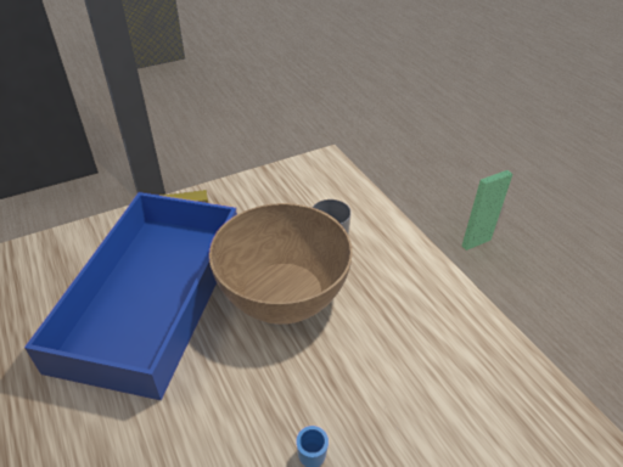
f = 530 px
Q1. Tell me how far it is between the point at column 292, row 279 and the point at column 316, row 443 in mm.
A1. 286

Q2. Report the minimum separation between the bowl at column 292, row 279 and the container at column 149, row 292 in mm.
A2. 10

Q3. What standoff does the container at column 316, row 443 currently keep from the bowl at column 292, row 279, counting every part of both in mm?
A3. 153

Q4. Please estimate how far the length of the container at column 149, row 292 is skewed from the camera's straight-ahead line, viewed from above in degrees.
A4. 12

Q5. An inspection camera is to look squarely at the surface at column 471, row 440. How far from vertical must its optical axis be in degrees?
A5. 0

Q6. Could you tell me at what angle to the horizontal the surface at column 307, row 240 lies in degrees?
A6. 64

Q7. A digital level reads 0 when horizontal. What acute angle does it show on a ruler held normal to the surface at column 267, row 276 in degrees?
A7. 90

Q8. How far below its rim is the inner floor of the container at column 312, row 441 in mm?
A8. 34

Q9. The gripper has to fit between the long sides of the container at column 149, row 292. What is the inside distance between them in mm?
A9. 172

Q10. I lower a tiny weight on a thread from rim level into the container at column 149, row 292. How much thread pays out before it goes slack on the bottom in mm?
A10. 60

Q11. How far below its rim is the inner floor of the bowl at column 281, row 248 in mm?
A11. 98

